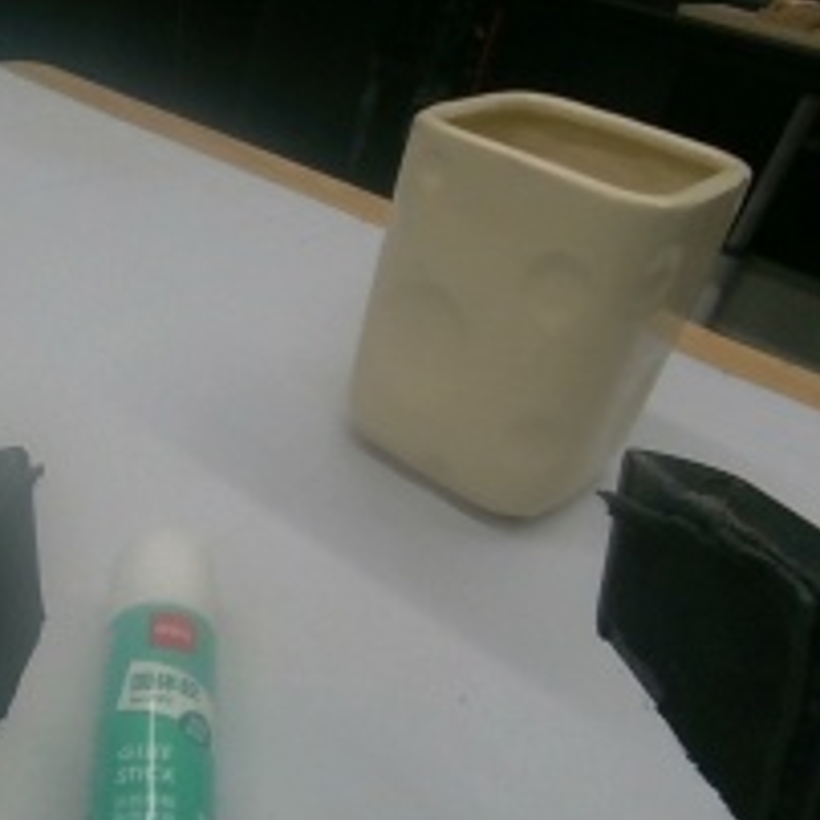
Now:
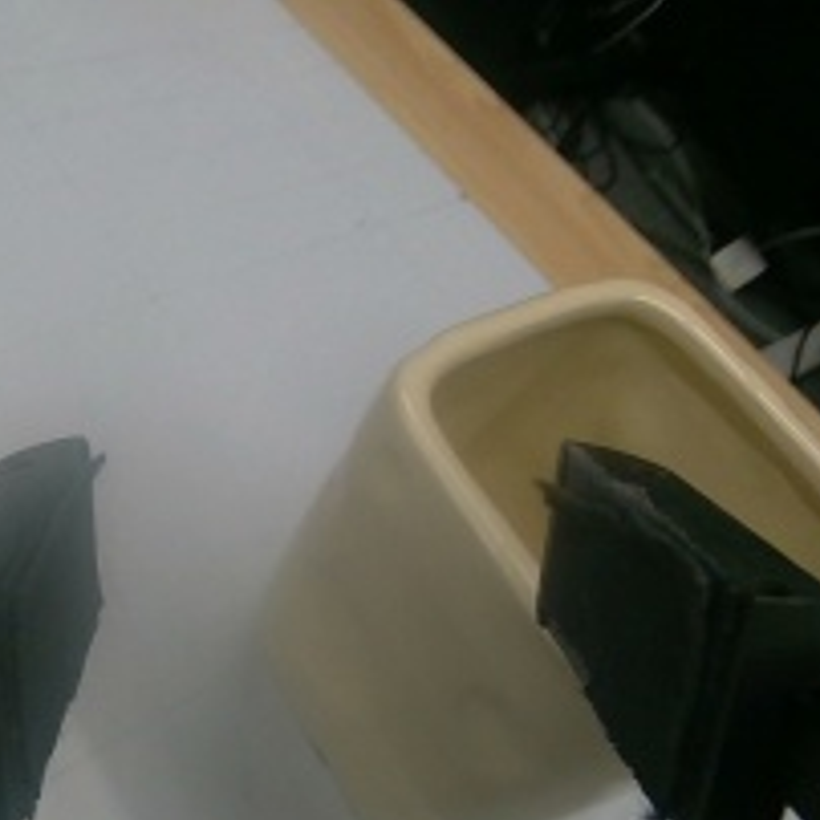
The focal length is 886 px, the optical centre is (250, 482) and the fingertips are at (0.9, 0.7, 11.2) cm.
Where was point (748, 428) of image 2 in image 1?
[635, 149]
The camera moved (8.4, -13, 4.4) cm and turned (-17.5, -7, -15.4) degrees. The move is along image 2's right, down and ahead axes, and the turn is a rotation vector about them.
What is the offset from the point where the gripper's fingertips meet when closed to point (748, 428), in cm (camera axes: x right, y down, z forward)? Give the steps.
Match in image 1: (635, 149)
Lens distortion: small
With the camera's turn undone = (635, 149) rotated by (17.5, 7, 15.4) degrees = (992, -80)
Shift in y = -80 - 428 = -508 px
Pixels from centre = -80 - 482 = -562 px
Depth = (focal length * move down - pixels from centre * move ahead) / shift = (886 * (-13) - (-562) * 4.4) / (-508) = (-11518 - (-2472.8)) / (-508) = -9045.2 / (-508) = 17.8 cm
Right of the camera = (x - centre x) * depth / focal length = (748 - 250) * 17.8 / 886 = 10.0 cm
Down from the camera = (y - centre y) * depth / focal length = (428 - 482) * 17.8 / 886 = -1.1 cm
Offset = (right, down, depth) - fingertips = (10.0, -1.1, 17.8) - (0.9, 0.7, 11.2) = (9.1, -1.8, 6.6) cm
Would closing now pinch that exact spot? no
